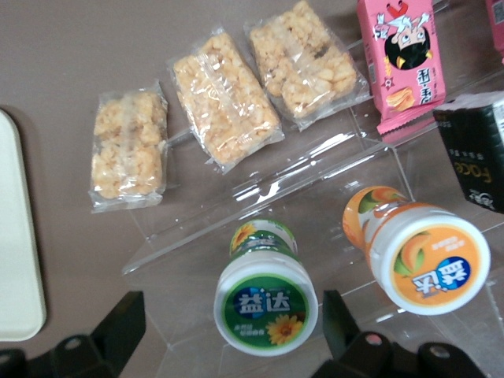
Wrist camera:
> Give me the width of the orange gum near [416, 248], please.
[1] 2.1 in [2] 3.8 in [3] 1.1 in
[1] 2.1 in
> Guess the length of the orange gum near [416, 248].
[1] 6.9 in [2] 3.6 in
[2] 3.6 in
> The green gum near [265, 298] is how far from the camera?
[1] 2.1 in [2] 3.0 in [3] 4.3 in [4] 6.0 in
[4] 6.0 in
